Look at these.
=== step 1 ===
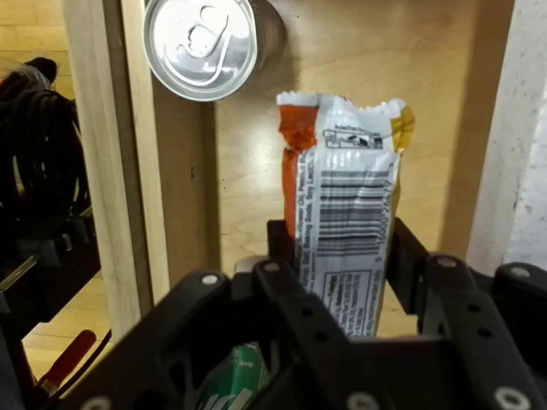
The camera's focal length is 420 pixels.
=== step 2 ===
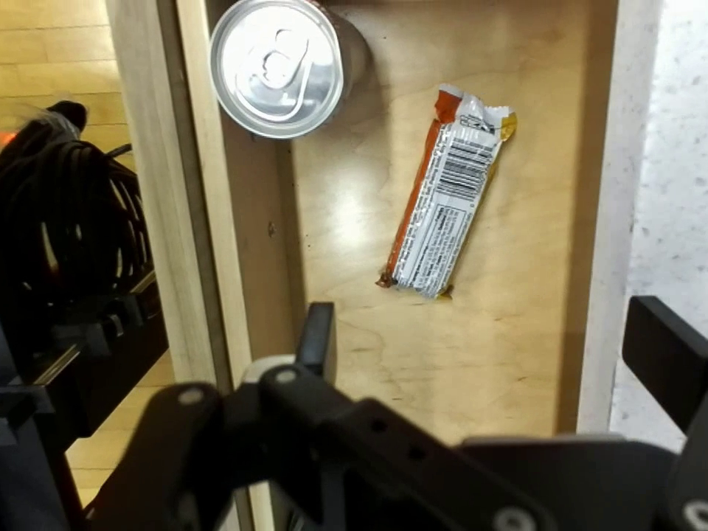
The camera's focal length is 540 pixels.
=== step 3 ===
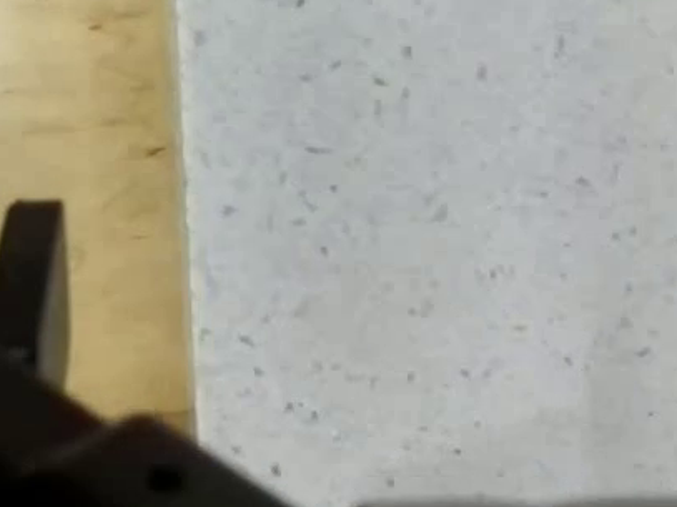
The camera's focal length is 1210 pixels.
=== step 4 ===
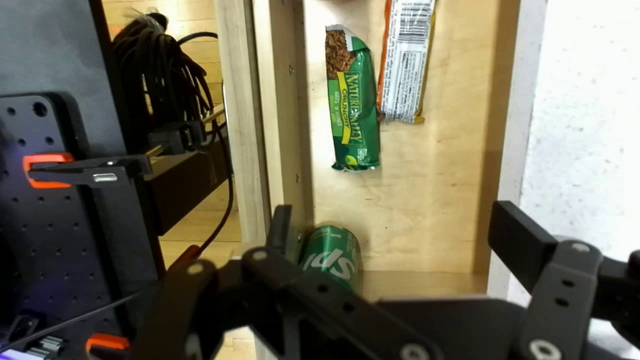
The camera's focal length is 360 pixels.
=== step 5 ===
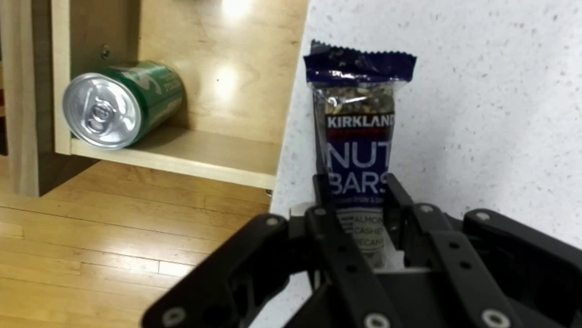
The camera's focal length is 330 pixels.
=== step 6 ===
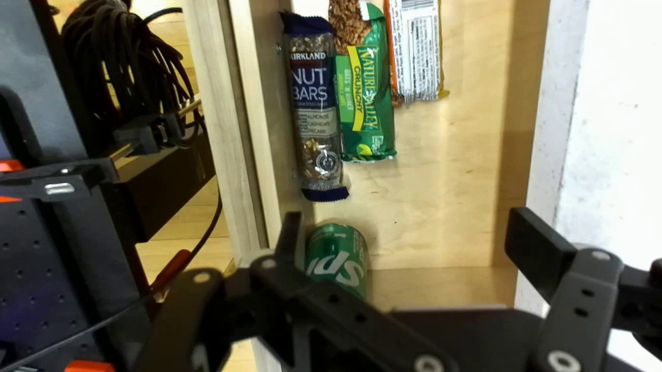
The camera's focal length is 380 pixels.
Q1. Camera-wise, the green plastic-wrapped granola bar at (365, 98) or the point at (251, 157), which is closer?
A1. The point at (251, 157).

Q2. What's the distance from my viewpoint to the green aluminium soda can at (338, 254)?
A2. 12.4 inches.

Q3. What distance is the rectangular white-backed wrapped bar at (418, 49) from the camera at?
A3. 11.0 inches.

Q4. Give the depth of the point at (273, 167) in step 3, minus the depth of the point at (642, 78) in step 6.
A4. 3.7 inches.

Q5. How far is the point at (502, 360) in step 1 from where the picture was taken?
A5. 3.1 inches.

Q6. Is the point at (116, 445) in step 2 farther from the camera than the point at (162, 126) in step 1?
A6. Yes.

